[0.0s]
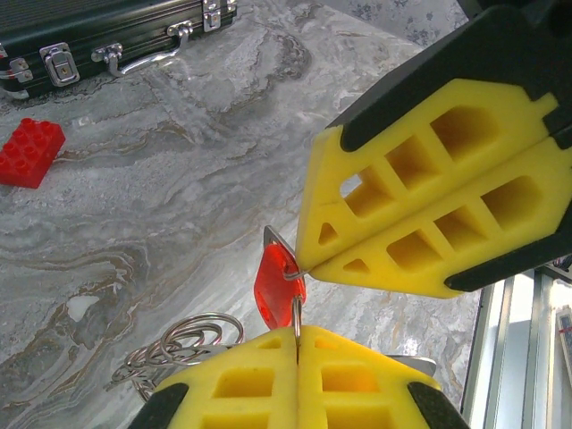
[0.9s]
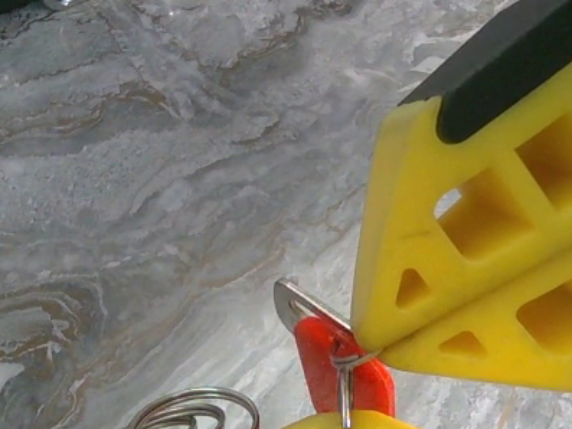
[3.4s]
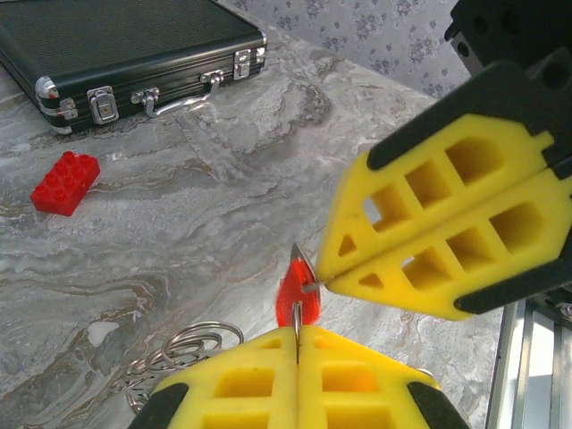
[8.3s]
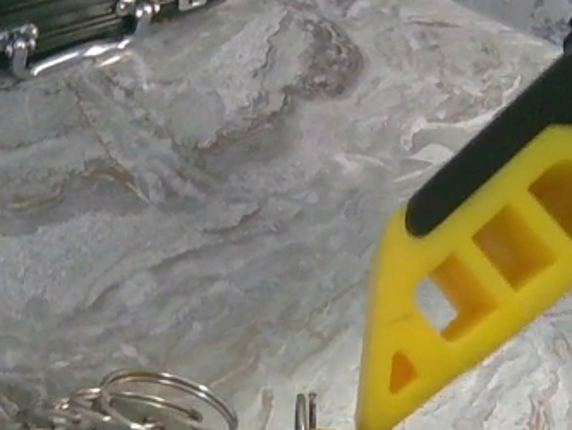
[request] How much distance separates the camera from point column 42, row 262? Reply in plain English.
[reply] That's 35.0cm.
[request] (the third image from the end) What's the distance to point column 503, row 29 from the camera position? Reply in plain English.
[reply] It's roughly 7.2cm from the lens.
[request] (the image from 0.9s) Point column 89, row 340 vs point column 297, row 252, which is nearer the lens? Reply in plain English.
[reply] Should be point column 89, row 340.
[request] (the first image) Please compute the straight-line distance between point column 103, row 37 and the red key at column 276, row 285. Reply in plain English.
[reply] About 37.6cm, straight-line.
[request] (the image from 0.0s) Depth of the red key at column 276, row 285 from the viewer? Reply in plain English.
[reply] The camera is 11.5cm from the red key at column 276, row 285.
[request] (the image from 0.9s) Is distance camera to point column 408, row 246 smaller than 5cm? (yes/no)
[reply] No.
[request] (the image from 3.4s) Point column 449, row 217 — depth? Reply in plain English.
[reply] About 8.5cm from the camera.
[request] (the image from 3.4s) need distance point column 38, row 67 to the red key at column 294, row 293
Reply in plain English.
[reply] Close to 38.8cm.
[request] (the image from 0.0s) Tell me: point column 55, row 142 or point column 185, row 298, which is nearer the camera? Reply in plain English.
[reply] Point column 185, row 298, it seems.
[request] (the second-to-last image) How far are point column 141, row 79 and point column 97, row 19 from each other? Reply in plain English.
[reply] Just about 12.0cm.
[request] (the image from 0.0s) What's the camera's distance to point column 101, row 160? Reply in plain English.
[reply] It's roughly 33.6cm from the lens.
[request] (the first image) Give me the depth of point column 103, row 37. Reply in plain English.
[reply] It's roughly 36.3cm from the lens.
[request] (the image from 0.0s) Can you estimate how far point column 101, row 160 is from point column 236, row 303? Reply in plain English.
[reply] approx 19.4cm
